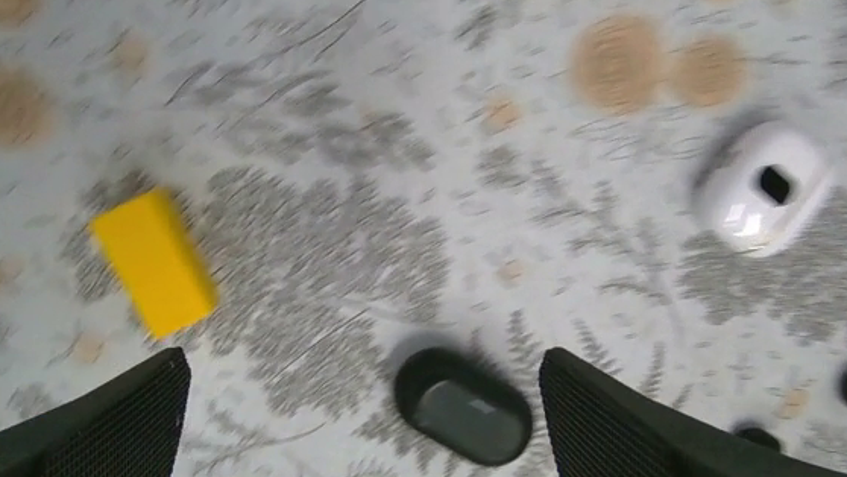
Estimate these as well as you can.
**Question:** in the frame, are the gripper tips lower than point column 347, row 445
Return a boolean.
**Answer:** False

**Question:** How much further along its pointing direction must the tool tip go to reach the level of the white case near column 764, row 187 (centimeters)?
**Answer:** About 11.4 cm

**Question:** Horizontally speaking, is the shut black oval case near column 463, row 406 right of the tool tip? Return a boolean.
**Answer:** True

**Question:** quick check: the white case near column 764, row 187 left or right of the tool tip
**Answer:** Right

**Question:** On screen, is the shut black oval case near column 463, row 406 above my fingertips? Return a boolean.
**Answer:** False

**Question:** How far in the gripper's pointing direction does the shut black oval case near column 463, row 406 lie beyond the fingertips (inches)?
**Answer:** About 1.9 in

